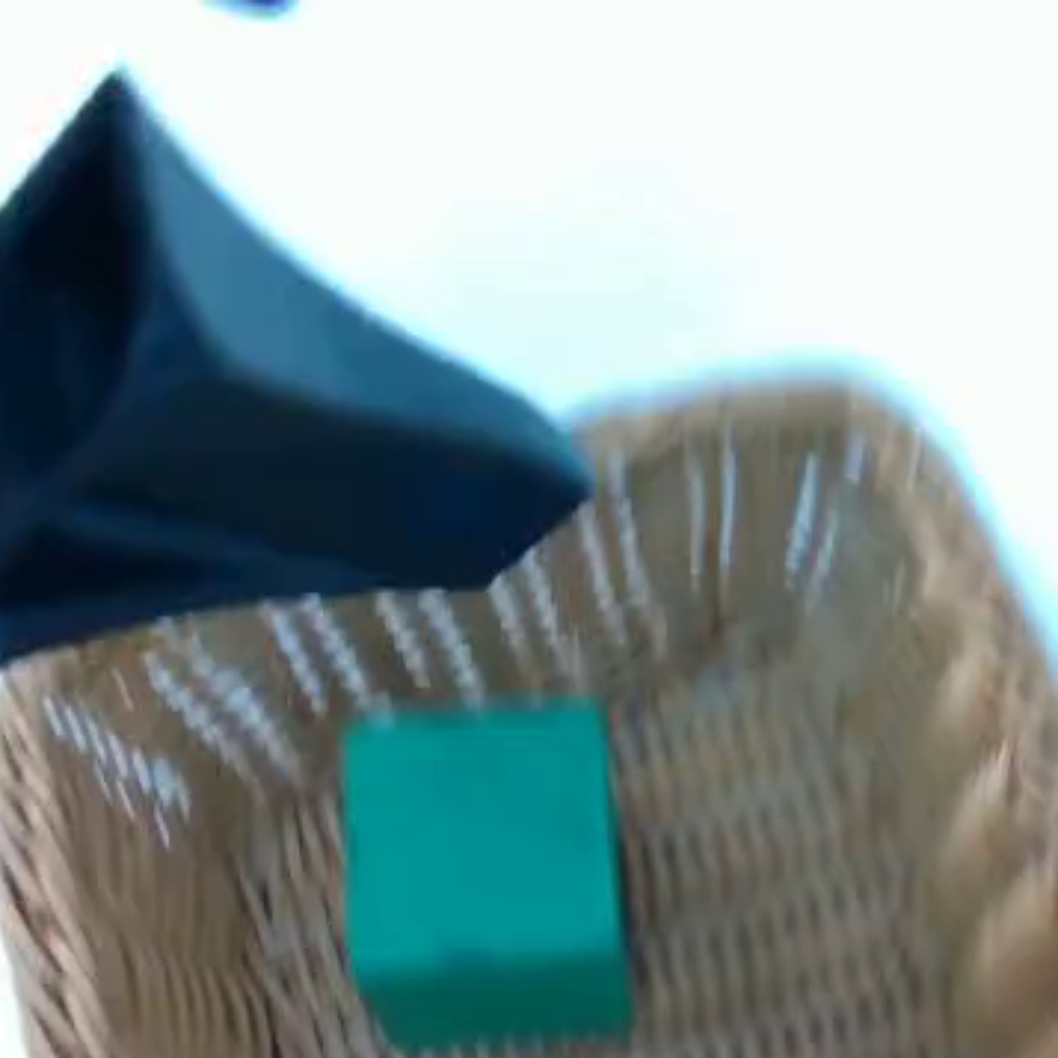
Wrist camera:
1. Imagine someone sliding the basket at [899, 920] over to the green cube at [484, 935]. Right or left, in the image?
Left
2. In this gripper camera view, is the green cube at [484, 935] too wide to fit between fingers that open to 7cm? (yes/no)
No
